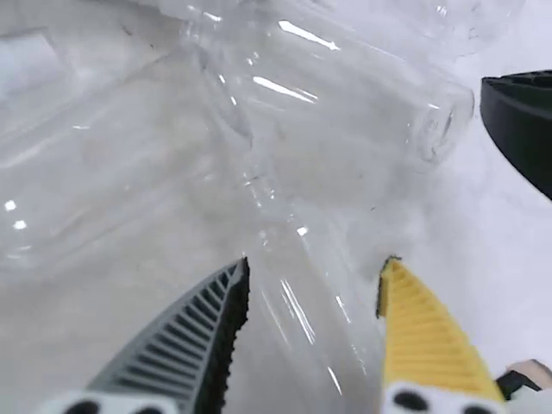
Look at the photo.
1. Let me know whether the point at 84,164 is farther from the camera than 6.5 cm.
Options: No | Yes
Yes
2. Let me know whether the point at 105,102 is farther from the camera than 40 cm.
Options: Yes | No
No
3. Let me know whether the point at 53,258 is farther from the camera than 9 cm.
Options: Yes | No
Yes
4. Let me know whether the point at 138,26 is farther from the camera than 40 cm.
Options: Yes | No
No
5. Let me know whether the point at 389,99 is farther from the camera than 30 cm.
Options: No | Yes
No
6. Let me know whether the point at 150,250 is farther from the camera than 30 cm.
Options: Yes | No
No
